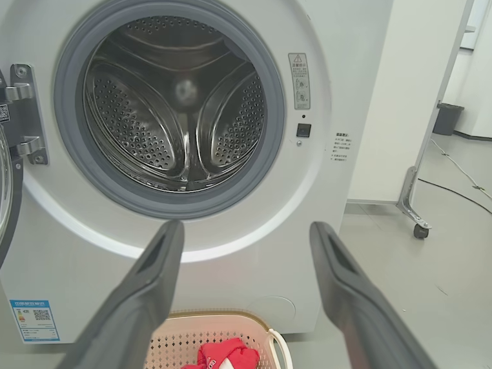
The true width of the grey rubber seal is thirty-four centimetres.
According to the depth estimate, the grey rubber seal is forty-five centimetres from the camera.
